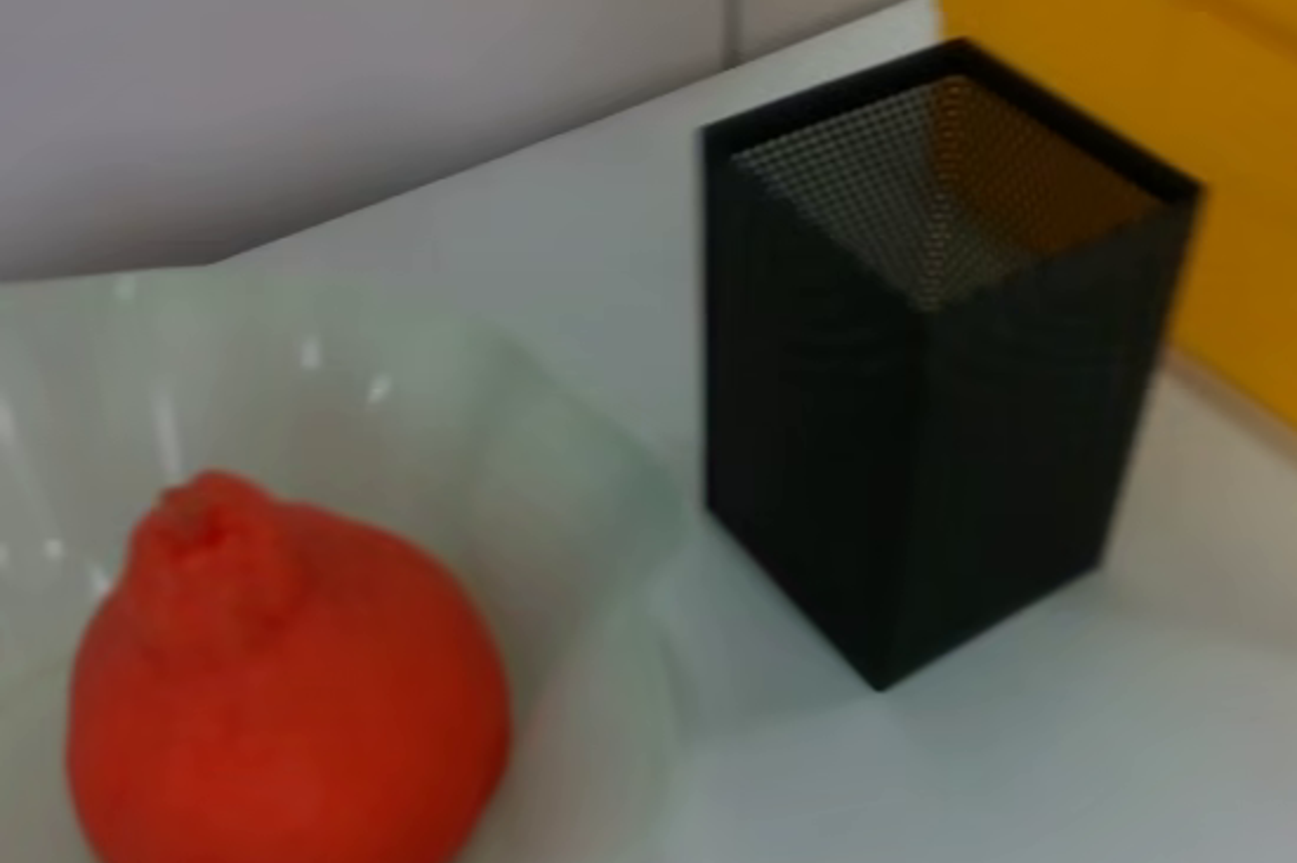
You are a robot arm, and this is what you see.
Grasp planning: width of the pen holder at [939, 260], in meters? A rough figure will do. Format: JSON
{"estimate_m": 0.10}
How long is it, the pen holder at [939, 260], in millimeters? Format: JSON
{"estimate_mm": 135}
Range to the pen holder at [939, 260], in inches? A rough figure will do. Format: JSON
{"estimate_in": 13}
